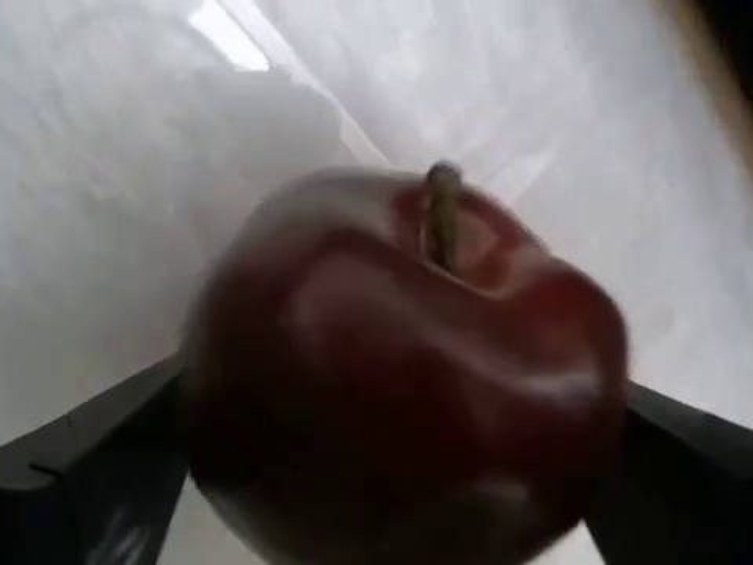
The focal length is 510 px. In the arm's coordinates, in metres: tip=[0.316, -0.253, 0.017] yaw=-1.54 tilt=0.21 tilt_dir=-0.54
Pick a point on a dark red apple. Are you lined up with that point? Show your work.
Dark red apple: pixel (408, 369)
Going straight down, the gripper lands at: (368, 371)
Gap right in the picture ≈ -0.004 m
Gap up in the picture ≈ 0.015 m
Picture right, in the arm's axes = (cos(yaw), sin(yaw)) = (cos(-1.54), sin(-1.54)) = (0.031, -1.000)
Picture up, in the arm's axes = (-sin(yaw), cos(yaw)) = (1.000, 0.031)
Move = gap right * picture right + gap up * picture up = -0.004 * (0.031, -1.000) + 0.015 * (1.000, 0.031) = (0.015, 0.004) m
Goal = tip + move = (0.316, -0.253) + (0.015, 0.004) = (0.331, -0.249) m
Distance to move = sqrt(0.015^2 + 0.004^2) = 0.016 m
Lined up (within 0.02 m)? 0.016 < 0.02, so yes
